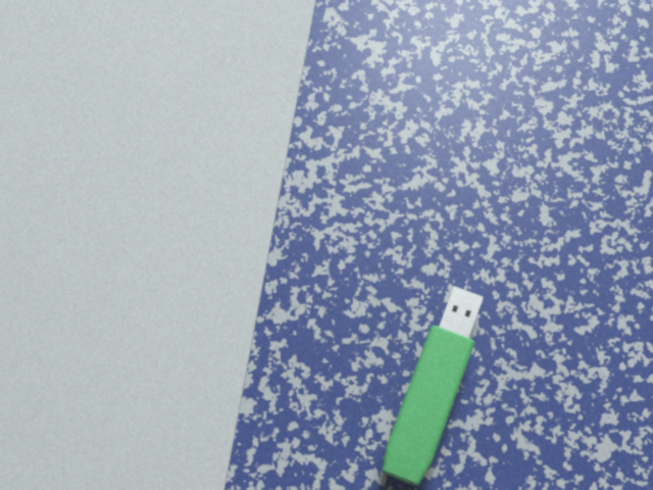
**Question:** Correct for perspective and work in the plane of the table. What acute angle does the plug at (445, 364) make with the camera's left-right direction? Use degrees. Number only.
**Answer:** 68

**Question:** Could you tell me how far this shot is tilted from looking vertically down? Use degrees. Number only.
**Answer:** 17

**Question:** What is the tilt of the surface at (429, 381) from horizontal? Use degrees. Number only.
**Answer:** 0

